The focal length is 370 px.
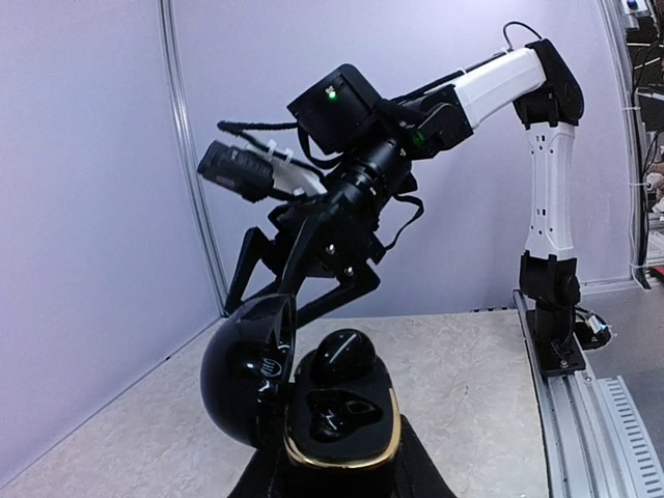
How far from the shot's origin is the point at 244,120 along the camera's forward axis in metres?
0.820

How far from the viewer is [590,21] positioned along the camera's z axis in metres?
0.504

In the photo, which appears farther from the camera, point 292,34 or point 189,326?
point 189,326

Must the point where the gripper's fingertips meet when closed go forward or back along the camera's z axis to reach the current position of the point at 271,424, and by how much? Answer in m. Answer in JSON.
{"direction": "back", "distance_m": 0.023}

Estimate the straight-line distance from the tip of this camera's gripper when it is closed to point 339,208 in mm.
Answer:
183

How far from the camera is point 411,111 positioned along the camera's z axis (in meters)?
0.315

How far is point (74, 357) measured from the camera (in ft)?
1.794

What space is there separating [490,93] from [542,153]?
0.510 ft

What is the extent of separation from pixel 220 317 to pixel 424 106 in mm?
833

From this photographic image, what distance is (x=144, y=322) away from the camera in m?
0.727

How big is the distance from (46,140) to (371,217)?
630 mm

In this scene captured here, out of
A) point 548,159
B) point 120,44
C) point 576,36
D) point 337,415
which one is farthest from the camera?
point 120,44

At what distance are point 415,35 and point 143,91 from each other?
2.080 feet

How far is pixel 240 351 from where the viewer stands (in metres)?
0.076

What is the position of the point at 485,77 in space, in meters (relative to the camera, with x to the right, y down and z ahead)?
(0.163, -0.185, 0.341)

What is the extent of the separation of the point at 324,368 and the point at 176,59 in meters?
0.999

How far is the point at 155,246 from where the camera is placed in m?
0.780

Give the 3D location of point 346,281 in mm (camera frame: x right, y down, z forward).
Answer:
(9, 23, 260)

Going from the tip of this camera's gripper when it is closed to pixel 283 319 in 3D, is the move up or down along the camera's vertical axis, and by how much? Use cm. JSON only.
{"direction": "up", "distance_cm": 3.3}

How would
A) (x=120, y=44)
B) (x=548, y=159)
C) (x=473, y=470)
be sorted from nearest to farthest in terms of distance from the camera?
(x=473, y=470) < (x=548, y=159) < (x=120, y=44)

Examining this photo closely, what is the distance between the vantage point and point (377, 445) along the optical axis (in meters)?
0.061

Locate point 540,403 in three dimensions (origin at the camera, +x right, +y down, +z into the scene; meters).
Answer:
(0.266, 0.197, 0.392)

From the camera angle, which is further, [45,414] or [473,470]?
[45,414]

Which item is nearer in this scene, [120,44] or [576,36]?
[576,36]

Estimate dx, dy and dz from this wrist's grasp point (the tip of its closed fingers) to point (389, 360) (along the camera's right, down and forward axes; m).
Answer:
(0.092, 0.133, 0.492)

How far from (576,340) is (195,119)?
3.160 feet

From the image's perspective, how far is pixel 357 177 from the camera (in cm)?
29.5
